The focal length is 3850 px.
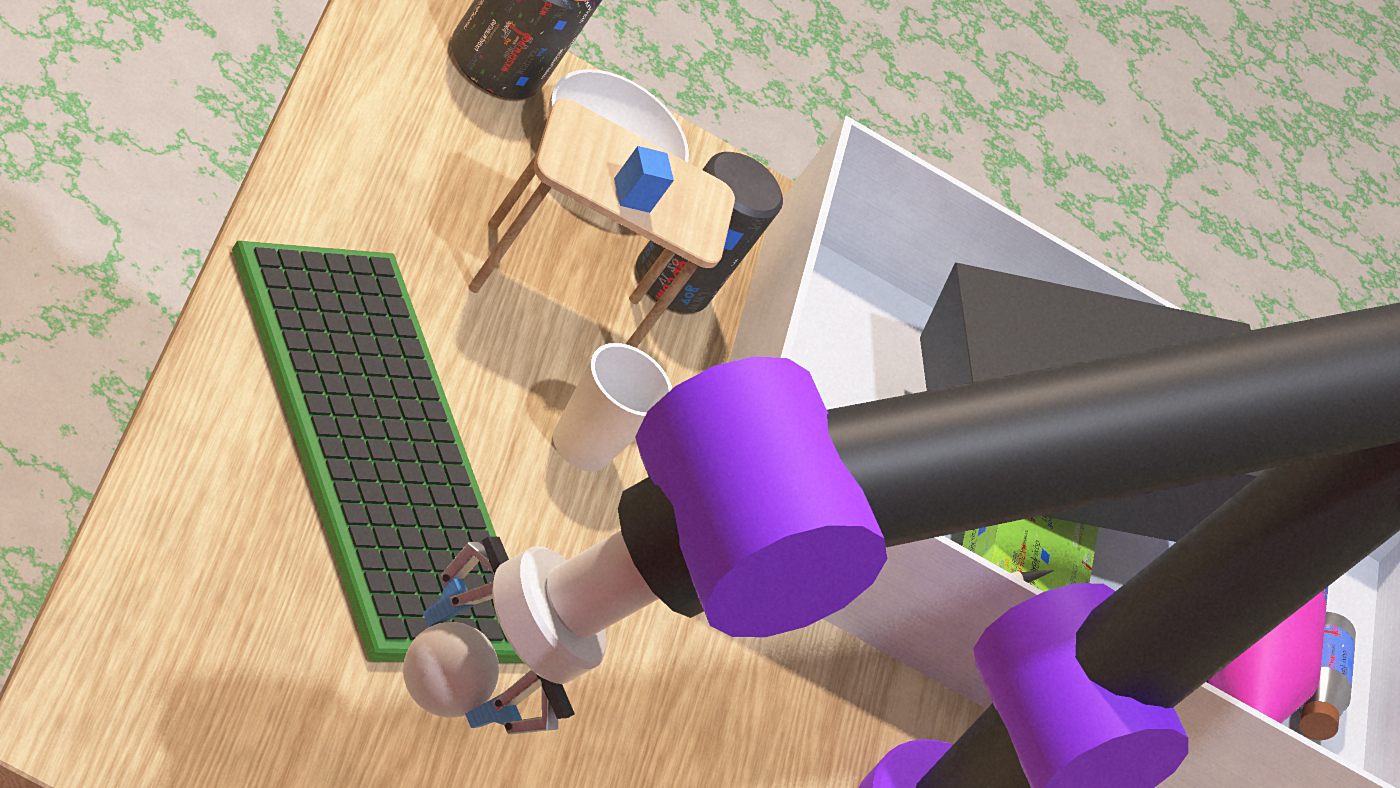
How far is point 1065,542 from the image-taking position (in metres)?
2.94

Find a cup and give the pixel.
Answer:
(608, 406)

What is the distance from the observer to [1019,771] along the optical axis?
8.569 feet

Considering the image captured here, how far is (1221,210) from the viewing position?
4.91 metres

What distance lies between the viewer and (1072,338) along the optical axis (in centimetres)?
294.5

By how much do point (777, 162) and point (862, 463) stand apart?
2.35 metres

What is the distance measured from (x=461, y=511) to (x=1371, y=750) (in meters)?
0.80

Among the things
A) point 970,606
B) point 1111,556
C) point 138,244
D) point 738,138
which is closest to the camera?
point 970,606

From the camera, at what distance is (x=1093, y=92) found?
16.178 ft

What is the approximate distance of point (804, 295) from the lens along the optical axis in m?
2.86

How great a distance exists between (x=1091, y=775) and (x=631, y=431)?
429 mm

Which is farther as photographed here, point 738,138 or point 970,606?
point 738,138

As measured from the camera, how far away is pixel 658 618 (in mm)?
2738

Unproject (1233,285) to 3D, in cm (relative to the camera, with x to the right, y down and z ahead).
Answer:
(66.7, -13.6, 481.1)

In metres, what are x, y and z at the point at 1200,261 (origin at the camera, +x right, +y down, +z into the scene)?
(0.626, -0.166, 4.808)

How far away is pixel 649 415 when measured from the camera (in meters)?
2.19

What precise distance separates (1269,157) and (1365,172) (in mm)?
172

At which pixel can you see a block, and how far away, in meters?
(643, 179), 2.774 meters
